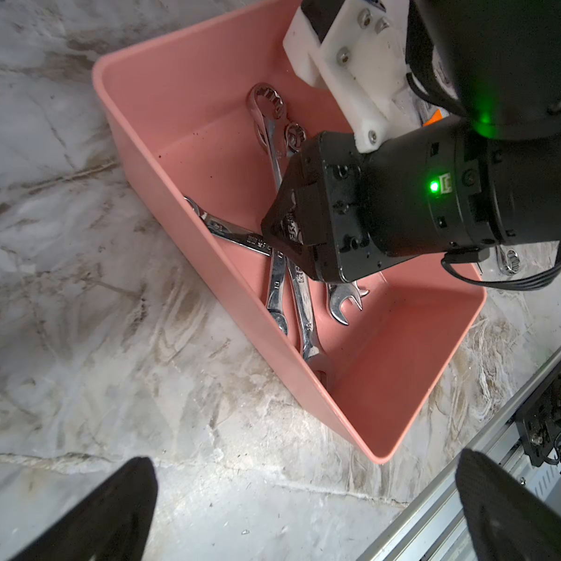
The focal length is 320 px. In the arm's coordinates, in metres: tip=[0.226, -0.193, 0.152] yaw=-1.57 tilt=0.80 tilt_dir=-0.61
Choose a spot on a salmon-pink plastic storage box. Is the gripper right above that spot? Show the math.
Salmon-pink plastic storage box: pixel (173, 84)
Going straight down, the gripper lands at: (204, 402)
Gap right in the image ≈ -0.037 m
Gap up in the image ≈ 0.163 m
Image right, in the arm's axes = (cos(yaw), sin(yaw)) = (cos(-1.57), sin(-1.57)) = (0.001, -1.000)
Image up, in the arm's axes = (-sin(yaw), cos(yaw)) = (1.000, 0.001)
Move = gap right × image right + gap up × image up = -0.037 × (0.001, -1.000) + 0.163 × (1.000, 0.001) = (0.163, 0.037) m
Goal = tip + move = (0.226, -0.193) + (0.163, 0.037) = (0.389, -0.156) m
Length of the move = √(0.163² + 0.037²) = 0.167 m
Lined up (within 0.02 m)? 0.167 ≥ 0.02, so no
